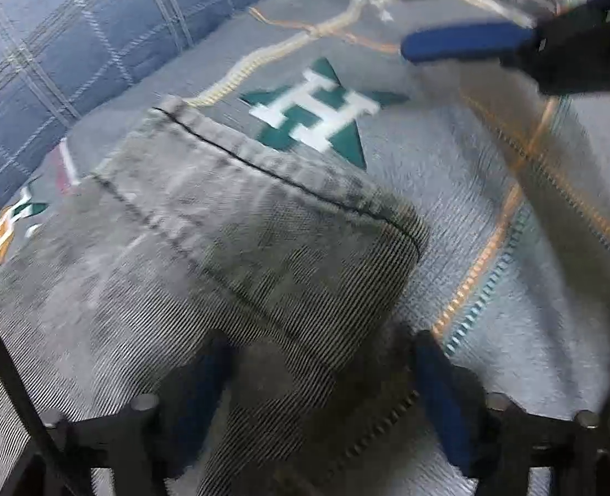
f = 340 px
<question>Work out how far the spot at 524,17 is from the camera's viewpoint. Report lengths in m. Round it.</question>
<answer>~0.28m</answer>
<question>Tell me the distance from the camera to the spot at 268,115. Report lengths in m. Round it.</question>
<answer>~0.20m</answer>
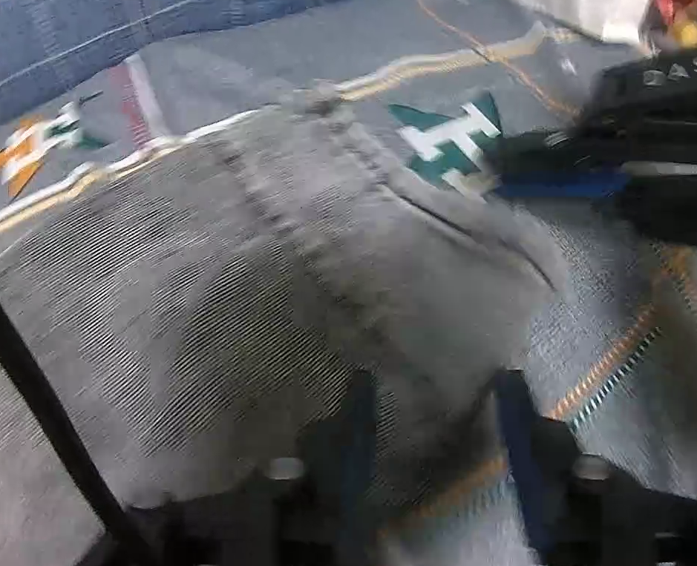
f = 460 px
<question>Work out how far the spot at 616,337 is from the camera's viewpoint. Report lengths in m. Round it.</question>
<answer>~0.19m</answer>
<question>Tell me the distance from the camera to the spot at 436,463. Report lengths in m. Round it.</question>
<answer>~0.16m</answer>
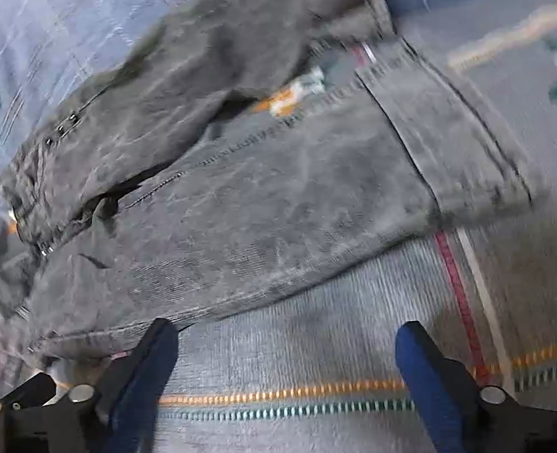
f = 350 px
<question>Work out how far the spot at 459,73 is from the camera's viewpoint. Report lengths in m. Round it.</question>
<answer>~0.20m</answer>
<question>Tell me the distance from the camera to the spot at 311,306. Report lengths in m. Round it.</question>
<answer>~0.17m</answer>
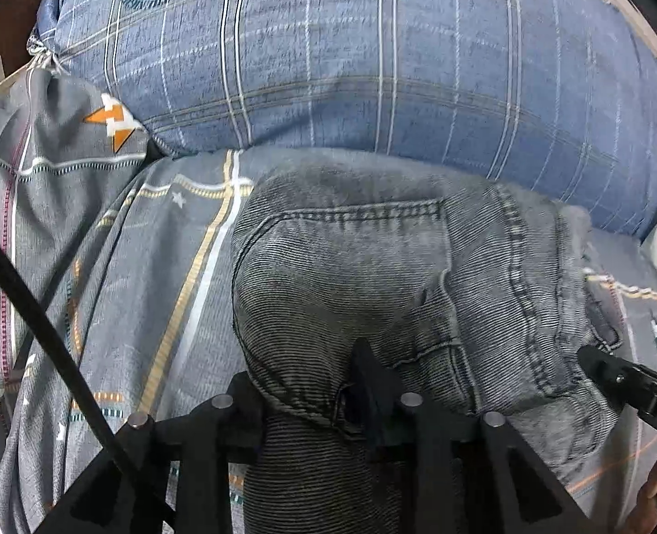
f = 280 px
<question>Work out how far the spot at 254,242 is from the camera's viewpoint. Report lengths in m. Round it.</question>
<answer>~0.13m</answer>
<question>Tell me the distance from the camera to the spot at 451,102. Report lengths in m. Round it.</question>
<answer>~0.25m</answer>
